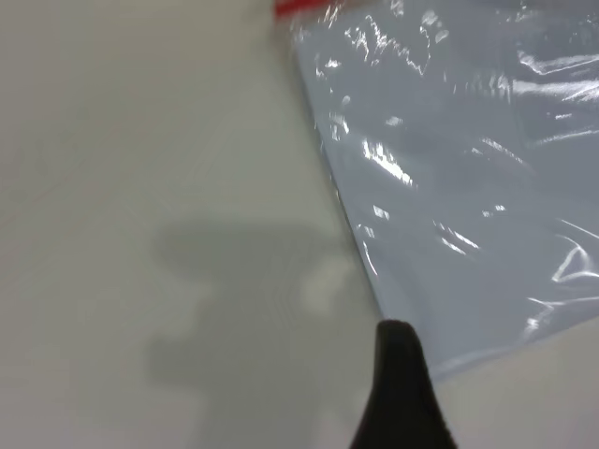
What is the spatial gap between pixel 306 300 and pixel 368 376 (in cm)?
5.8

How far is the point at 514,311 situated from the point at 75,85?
0.972ft

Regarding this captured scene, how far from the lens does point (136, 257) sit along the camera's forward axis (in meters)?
0.338

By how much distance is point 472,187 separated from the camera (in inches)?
13.98

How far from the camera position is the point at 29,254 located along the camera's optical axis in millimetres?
333

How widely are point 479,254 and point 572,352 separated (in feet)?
0.269

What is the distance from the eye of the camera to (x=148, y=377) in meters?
0.334

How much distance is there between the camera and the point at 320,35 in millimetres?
355

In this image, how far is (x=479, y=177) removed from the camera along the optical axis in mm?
356

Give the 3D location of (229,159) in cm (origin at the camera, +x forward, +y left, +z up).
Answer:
(34.6, 4.6, 4.4)

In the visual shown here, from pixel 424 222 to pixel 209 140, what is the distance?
140mm

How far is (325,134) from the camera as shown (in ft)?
1.155

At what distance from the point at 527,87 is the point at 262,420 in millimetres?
260

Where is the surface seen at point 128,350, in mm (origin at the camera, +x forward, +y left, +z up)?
(334, 103, -69)

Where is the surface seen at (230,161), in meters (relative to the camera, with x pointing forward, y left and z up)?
(0.346, 0.045, 0.042)

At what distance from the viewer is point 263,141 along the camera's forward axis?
0.349m

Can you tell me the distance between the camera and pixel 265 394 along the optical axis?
0.339m

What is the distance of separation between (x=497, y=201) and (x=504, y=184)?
0.038ft
